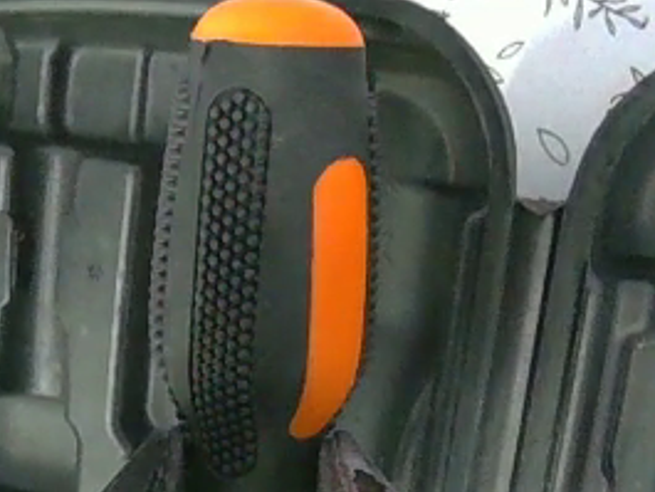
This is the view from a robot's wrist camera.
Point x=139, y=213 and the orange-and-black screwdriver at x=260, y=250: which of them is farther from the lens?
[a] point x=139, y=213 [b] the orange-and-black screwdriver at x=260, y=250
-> [a] point x=139, y=213
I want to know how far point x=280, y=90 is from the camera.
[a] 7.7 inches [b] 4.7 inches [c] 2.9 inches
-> [b] 4.7 inches
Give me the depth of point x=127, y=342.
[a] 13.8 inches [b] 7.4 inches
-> [b] 7.4 inches
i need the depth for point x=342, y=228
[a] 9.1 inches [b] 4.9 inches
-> [b] 4.9 inches
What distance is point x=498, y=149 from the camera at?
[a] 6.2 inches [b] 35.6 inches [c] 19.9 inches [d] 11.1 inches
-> [a] 6.2 inches
